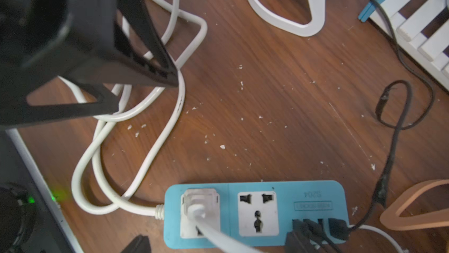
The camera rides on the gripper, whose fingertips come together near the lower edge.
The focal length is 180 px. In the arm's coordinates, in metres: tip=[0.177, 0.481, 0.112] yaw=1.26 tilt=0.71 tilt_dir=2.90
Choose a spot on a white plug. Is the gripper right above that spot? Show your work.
White plug: pixel (204, 197)
Where the gripper would land: (212, 225)
Gap right in the picture ≈ -0.005 m
Gap up in the picture ≈ 0.020 m
Picture right, in the arm's axes = (cos(yaw), sin(yaw)) = (cos(1.26), sin(1.26)) = (0.306, 0.952)
Picture up, in the arm's axes = (-sin(yaw), cos(yaw)) = (-0.952, 0.306)
Move = gap right * picture right + gap up * picture up = -0.005 * (0.306, 0.952) + 0.020 * (-0.952, 0.306) = (-0.021, 0.001) m
Target = tip + move = (0.177, 0.481) + (-0.021, 0.001) = (0.156, 0.482) m
Length of the move = sqrt((-0.021)^2 + 0.001^2) = 0.021 m
Lined up (within 0.02 m)? 0.021 >= 0.02, so no
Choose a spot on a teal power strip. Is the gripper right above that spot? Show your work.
Teal power strip: pixel (311, 199)
Where the gripper would land: (212, 225)
Gap right in the picture ≈ 0.083 m
Gap up in the picture ≈ 0.019 m
Picture right, in the arm's axes = (cos(yaw), sin(yaw)) = (cos(1.26), sin(1.26)) = (0.306, 0.952)
Picture up, in the arm's axes = (-sin(yaw), cos(yaw)) = (-0.952, 0.306)
Move = gap right * picture right + gap up * picture up = 0.083 * (0.306, 0.952) + 0.019 * (-0.952, 0.306) = (0.007, 0.085) m
Target = tip + move = (0.177, 0.481) + (0.007, 0.085) = (0.184, 0.566) m
Length of the move = sqrt(0.007^2 + 0.085^2) = 0.085 m
Lined up (within 0.02 m)? 0.085 >= 0.02, so no
